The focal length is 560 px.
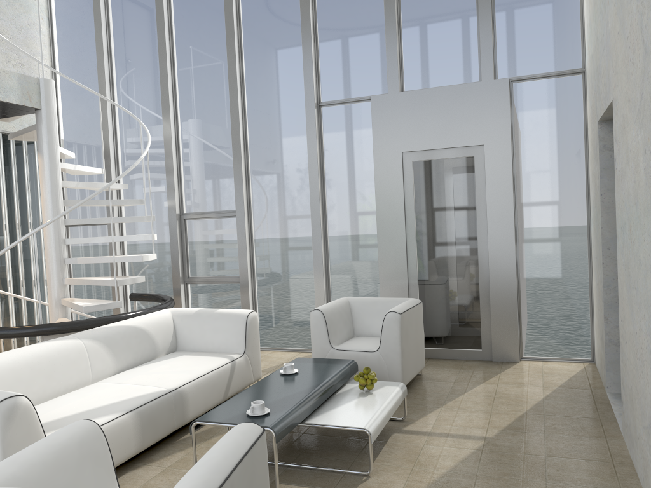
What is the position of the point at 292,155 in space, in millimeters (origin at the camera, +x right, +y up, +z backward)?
(-369, 980, -6233)

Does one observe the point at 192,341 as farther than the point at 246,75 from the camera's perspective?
No

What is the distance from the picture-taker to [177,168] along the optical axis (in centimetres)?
673

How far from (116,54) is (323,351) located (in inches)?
185

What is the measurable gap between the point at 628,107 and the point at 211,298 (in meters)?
4.98

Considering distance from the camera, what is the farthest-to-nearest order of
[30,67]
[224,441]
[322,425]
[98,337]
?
[30,67], [98,337], [322,425], [224,441]

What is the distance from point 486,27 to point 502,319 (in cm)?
279

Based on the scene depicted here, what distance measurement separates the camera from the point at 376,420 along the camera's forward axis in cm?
331

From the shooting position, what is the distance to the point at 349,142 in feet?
19.7

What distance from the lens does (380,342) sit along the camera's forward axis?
15.0 ft

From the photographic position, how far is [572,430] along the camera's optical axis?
3.67m

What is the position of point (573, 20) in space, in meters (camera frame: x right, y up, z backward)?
(2.28, 2.05, -5.18)

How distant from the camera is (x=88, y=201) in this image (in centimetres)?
598

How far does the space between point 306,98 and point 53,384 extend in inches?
147

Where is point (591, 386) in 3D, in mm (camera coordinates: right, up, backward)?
(2152, -1154, -4559)

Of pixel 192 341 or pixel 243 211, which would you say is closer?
pixel 192 341

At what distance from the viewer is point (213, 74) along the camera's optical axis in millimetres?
6527

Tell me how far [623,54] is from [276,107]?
393cm

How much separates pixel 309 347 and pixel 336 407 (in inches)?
109

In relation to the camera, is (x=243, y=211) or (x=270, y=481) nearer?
(x=270, y=481)

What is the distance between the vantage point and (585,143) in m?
5.19

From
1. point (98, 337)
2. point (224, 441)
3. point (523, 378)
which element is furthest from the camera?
point (523, 378)

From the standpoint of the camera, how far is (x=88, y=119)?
7201mm
